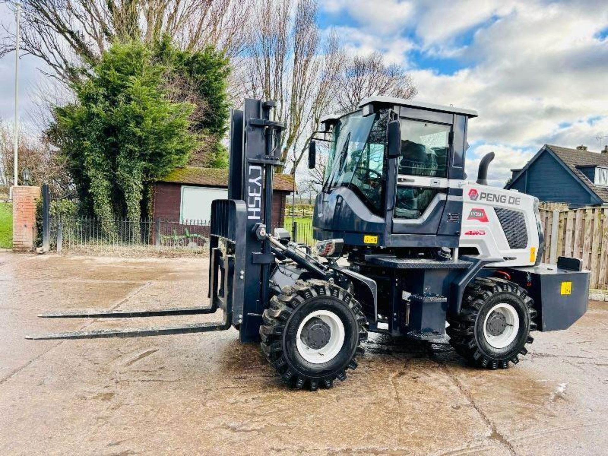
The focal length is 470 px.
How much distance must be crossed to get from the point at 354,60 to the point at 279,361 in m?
31.5

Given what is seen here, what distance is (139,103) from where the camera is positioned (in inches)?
588

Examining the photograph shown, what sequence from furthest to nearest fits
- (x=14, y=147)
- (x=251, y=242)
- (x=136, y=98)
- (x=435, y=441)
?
(x=14, y=147) > (x=136, y=98) > (x=251, y=242) > (x=435, y=441)

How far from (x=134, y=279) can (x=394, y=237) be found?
23.8 ft

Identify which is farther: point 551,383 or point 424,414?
point 551,383

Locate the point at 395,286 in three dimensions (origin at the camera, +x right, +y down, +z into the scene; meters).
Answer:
(1.03, 0.66, 5.31)

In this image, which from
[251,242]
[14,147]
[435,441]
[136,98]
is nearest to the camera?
[435,441]

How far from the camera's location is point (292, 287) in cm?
443

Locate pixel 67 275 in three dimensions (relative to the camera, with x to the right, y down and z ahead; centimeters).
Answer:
(-532, 106, 1055)

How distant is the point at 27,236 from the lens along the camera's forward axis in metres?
13.9

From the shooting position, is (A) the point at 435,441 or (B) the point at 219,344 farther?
(B) the point at 219,344

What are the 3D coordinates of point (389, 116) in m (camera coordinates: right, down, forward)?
(0.89, -1.16, 4.87)

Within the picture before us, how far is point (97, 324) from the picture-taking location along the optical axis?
6.64 meters

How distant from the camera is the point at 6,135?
2636 centimetres

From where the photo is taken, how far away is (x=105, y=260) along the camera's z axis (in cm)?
1311

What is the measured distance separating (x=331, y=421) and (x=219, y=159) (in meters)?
17.4

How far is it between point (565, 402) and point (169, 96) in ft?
55.4

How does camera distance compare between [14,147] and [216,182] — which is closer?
[216,182]

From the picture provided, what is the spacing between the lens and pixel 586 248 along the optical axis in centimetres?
1005

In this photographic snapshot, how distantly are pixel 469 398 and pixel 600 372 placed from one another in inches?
78.8

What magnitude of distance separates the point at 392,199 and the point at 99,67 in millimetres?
13370

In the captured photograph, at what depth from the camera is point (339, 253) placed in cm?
504

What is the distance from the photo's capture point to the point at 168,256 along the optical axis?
48.1ft
